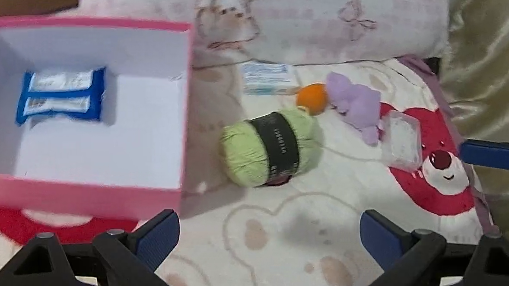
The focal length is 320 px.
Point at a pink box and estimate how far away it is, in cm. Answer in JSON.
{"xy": [119, 165], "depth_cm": 35.7}
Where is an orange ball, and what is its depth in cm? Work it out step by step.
Position in the image: (311, 97)
Endpoints: (296, 103), (327, 96)
Size in pixels = √((327 − 296)² + (103 − 96)²) = 32 px
Physical size ≈ 4.6 cm
Depth = focal length × physical size / size in pixels = 320 × 4.6 / 32 = 46.0 cm
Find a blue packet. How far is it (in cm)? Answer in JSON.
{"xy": [74, 95], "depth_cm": 35.5}
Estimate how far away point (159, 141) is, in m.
0.39
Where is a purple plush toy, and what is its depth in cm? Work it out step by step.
Position in the image: (354, 101)
Endpoints: (330, 72), (378, 123)
Size in pixels = √((378 − 330)² + (123 − 72)²) = 70 px
Physical size ≈ 10.5 cm
Depth = focal length × physical size / size in pixels = 320 × 10.5 / 70 = 48.0 cm
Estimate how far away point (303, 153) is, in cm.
37.3
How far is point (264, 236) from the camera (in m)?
0.36
